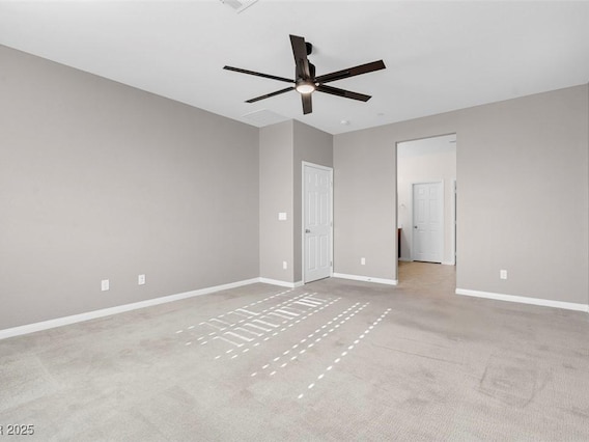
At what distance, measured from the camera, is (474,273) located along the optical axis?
445 cm

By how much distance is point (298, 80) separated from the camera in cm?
280

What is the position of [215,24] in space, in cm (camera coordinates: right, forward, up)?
(-67, 269, 166)

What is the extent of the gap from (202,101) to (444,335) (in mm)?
4154

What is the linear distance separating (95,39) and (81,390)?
2934 mm

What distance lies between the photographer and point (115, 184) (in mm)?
3836

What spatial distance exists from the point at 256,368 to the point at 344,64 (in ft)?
9.96

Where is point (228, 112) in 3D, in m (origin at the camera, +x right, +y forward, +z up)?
(-1.01, 4.87, 1.67)

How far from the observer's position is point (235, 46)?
3.01m

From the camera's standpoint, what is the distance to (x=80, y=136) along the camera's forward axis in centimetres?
355

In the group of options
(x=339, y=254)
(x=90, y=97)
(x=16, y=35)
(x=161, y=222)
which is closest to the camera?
(x=16, y=35)

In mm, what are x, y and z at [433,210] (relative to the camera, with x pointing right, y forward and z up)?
(3598, 7938, 280)

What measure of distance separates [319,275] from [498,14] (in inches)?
172

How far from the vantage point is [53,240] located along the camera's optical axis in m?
3.36

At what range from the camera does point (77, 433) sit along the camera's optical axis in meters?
1.70

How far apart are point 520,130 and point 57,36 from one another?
5.32m

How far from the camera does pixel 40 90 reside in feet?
10.8

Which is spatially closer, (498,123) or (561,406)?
(561,406)

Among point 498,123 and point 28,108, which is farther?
point 498,123

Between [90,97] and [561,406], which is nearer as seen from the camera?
[561,406]

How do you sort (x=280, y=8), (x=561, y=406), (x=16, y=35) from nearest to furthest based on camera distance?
1. (x=561, y=406)
2. (x=280, y=8)
3. (x=16, y=35)

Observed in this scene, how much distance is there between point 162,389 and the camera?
6.95 ft

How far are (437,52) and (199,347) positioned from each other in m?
3.56
